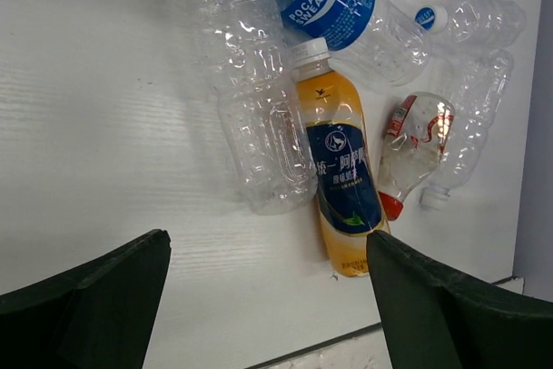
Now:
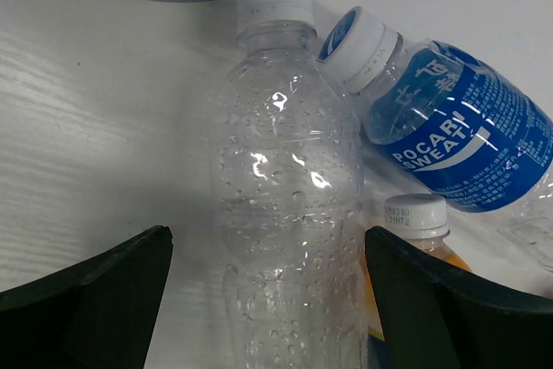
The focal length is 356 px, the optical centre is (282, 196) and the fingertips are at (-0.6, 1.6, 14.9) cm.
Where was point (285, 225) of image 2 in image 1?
[241, 60]
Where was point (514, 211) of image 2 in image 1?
[362, 41]
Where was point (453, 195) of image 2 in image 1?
[328, 38]
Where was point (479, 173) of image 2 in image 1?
[338, 17]
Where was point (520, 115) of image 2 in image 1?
out of view
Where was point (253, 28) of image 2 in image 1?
out of view
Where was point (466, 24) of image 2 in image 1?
out of view
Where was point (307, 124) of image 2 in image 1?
out of view
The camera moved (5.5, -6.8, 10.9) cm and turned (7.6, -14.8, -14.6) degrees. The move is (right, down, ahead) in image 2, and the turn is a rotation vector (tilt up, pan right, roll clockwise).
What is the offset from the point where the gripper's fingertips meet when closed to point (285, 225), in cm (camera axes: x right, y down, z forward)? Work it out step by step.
Same point in image 1: (241, 60)
Lens distortion: small
Corrected for the turn = (241, 60) rotated by (-7.6, 14.8, 14.6) degrees = (361, 116)
Shift in y = 116 − 225 = -109 px
Pixels from centre = 116 − 196 = -80 px
Depth = (focal length × move down − pixels from centre × move ahead) ÷ shift = (356 × (-6.8) − (-80) × 10.9) ÷ (-109) = (-2420.8 − (-872)) ÷ (-109) = -1548.8 ÷ (-109) = 14.2 cm
Right of the camera = (x − centre x) × depth ÷ focal length = (285 − 282) × 14.2 ÷ 356 = 0.1 cm
Down from the camera = (y − centre y) × depth ÷ focal length = (225 − 196) × 14.2 ÷ 356 = 1.2 cm
Offset = (right, down, depth) − fingertips = (0.1, 1.2, 14.2) − (-0.6, 1.6, 14.9) = (0.7, -0.4, -0.7) cm
Between the fingers? yes
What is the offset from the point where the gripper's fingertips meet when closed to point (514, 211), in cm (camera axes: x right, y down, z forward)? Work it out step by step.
Same point in image 1: (362, 41)
Lens distortion: small
Corrected for the turn = (362, 41) rotated by (-7.6, 14.8, 14.6) degrees = (494, 119)
Shift in y = 119 − 211 = -92 px
Pixels from centre = 119 − 196 = -77 px
Depth = (focal length × move down − pixels from centre × move ahead) ÷ shift = (356 × (-6.8) − (-77) × 10.9) ÷ (-92) = (-2420.8 − (-839.3)) ÷ (-92) = -1581.5 ÷ (-92) = 17.2 cm
Right of the camera = (x − centre x) × depth ÷ focal length = (514 − 282) × 17.2 ÷ 356 = 11.2 cm
Down from the camera = (y − centre y) × depth ÷ focal length = (211 − 196) × 17.2 ÷ 356 = 0.7 cm
Offset = (right, down, depth) − fingertips = (11.2, 0.7, 17.2) − (-0.6, 1.6, 14.9) = (11.8, -0.9, 2.3) cm
Between the fingers? no
